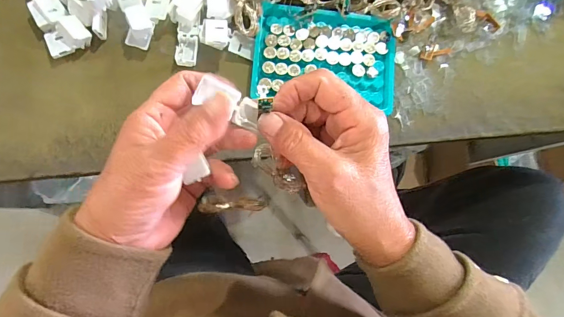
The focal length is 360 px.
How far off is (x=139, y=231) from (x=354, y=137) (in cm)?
14.0

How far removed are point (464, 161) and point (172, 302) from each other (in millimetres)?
664

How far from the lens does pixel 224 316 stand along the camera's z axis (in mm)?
342

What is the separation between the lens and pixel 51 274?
20.0 cm

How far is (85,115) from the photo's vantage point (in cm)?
30.8

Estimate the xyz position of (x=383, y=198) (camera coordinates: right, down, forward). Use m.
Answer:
(0.064, 0.025, 0.226)

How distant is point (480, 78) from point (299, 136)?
237mm

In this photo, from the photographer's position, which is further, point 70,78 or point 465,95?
point 465,95

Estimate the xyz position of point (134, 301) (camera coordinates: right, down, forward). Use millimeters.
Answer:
(-96, 93, 228)

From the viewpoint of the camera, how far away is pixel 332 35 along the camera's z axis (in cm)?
33.5

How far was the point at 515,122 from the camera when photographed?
35.9 centimetres

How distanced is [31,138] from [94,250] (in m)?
0.160

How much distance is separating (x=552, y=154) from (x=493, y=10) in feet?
2.361

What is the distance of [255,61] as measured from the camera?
32.5 centimetres

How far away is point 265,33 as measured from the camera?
1.085 feet

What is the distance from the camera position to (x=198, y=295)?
382 mm

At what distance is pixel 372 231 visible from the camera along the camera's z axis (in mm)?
229

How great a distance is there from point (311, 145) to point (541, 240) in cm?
35.4

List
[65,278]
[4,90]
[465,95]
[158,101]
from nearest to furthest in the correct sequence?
[65,278]
[158,101]
[4,90]
[465,95]

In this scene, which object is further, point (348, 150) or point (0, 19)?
point (0, 19)

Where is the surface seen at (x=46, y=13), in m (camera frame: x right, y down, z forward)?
(-0.201, -0.124, 0.306)

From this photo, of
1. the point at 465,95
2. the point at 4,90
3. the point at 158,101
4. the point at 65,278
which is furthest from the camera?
the point at 465,95

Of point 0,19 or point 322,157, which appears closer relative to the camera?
point 322,157
